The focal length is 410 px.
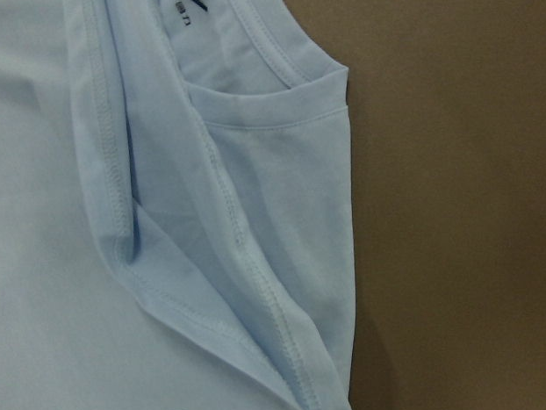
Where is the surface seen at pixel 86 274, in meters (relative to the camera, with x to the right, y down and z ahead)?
(-0.103, 0.038, 0.224)

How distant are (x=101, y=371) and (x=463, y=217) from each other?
201 millimetres

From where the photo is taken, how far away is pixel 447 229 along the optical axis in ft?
0.622

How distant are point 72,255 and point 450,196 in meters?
0.201

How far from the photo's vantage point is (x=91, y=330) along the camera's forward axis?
22.1 centimetres

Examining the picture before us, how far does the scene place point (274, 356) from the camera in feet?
0.646

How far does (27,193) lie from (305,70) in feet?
0.566

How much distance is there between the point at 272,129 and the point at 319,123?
25mm

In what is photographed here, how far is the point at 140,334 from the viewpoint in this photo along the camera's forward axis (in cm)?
21.5

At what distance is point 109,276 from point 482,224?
19.1 cm

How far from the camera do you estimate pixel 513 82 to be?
7.39 inches

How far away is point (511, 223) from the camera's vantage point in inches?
7.26

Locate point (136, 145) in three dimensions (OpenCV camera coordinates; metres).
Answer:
(-0.075, -0.033, 0.222)

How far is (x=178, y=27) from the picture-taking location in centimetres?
22.2

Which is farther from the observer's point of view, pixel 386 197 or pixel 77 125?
pixel 77 125

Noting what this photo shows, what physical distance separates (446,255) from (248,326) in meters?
0.101

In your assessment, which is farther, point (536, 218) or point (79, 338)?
point (79, 338)

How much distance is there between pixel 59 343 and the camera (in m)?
0.224

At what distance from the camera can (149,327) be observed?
8.45 inches

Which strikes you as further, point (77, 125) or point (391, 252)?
point (77, 125)

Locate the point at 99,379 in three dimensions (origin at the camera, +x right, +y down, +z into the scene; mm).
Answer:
(-93, 94, 218)
